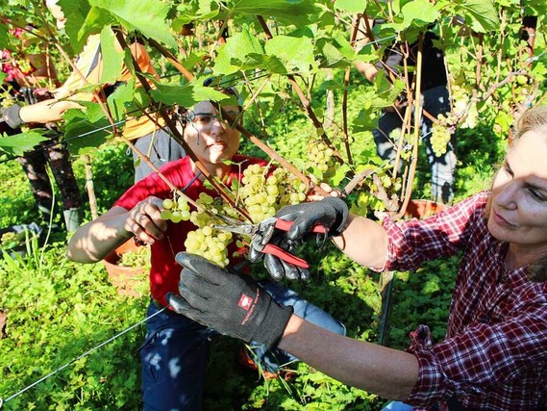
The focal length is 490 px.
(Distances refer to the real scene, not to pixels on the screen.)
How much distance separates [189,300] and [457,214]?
113 centimetres

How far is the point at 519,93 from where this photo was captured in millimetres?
3611

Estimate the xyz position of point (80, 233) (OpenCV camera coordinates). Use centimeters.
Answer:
(-75, 11, 192)

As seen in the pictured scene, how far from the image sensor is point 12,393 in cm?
262

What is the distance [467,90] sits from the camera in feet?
9.58

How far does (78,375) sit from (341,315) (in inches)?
62.4

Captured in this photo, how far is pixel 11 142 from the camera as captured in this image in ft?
3.51

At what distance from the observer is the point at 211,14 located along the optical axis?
1.10 metres

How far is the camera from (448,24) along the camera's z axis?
2.51m

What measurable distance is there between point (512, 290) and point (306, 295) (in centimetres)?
186

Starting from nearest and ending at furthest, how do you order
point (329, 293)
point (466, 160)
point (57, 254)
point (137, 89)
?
point (137, 89), point (329, 293), point (57, 254), point (466, 160)

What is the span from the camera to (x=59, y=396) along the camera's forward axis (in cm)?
248

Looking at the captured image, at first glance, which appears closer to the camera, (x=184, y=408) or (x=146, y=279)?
(x=184, y=408)

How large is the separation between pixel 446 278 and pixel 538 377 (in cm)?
203

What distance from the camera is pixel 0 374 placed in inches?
110

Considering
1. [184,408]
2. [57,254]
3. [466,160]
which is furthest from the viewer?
[466,160]

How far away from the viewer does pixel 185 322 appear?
2.29 meters

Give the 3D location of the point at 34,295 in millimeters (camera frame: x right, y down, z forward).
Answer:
(-1683, 636, 3459)

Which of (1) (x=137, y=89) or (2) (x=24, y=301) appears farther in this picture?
(2) (x=24, y=301)

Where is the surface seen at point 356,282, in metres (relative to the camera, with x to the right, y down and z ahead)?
(0.58, 0.54, 3.42)

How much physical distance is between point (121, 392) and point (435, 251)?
5.72 ft

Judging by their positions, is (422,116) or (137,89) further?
(422,116)

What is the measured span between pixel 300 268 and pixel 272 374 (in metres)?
1.45
